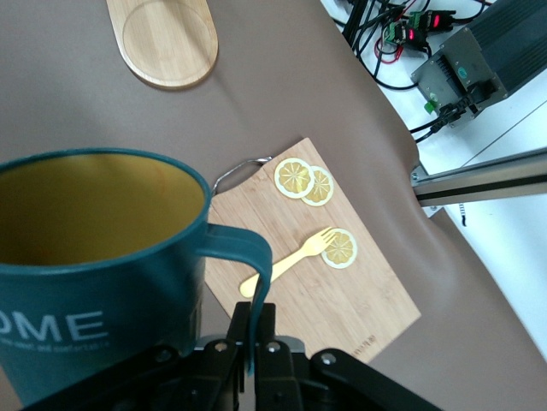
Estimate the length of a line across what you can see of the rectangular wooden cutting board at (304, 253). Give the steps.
Physical size ≈ 32.5 cm
Edges: (255, 173), (370, 359)
Size in pixels = √((370 - 255)² + (359 - 173)²) = 219 px
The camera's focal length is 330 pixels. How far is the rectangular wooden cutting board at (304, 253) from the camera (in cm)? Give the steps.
Distance from the camera = focal length × physical size / size in pixels = 330 × 32.5 / 219 = 49.0 cm
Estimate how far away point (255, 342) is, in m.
0.13
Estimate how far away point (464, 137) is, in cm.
59.3
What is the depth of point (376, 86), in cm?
53.9
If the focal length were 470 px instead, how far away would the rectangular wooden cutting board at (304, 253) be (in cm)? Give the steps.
Distance from the camera = focal length × physical size / size in pixels = 470 × 32.5 / 219 = 69.7 cm
